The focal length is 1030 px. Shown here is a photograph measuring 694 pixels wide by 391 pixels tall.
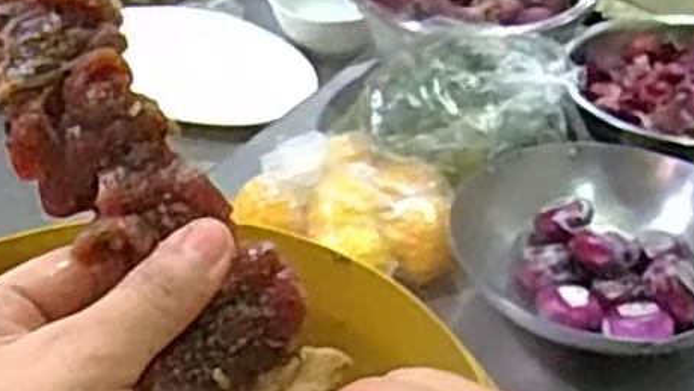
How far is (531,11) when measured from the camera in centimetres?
117.1

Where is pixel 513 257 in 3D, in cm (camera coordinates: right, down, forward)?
(14.1, 5.2, 87.5)

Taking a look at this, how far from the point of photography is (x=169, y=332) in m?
0.27

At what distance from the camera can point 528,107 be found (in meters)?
0.94

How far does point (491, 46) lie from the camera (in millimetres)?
1000

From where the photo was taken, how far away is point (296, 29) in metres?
1.32

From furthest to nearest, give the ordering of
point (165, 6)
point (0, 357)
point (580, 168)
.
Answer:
point (165, 6) → point (580, 168) → point (0, 357)

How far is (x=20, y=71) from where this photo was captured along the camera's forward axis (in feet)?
0.95

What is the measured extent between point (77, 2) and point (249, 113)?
2.924 ft

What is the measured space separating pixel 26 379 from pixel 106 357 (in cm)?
2.0

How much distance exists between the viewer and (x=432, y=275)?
0.88 m

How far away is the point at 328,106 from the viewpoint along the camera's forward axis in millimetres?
1179

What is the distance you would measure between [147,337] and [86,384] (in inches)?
0.91

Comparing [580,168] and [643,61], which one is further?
[643,61]

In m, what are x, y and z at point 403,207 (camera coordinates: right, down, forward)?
(0.048, 0.010, 0.884)

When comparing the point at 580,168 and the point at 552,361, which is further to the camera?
the point at 580,168

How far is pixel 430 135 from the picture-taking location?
0.94 meters

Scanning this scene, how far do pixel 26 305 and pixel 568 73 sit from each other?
2.464 ft

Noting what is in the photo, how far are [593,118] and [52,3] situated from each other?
0.78 meters

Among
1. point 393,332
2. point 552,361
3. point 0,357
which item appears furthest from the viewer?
point 552,361

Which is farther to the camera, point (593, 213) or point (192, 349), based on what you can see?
point (593, 213)

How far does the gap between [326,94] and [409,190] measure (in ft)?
1.04

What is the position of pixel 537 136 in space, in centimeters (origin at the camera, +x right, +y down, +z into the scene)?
(17.6, -5.4, 95.0)
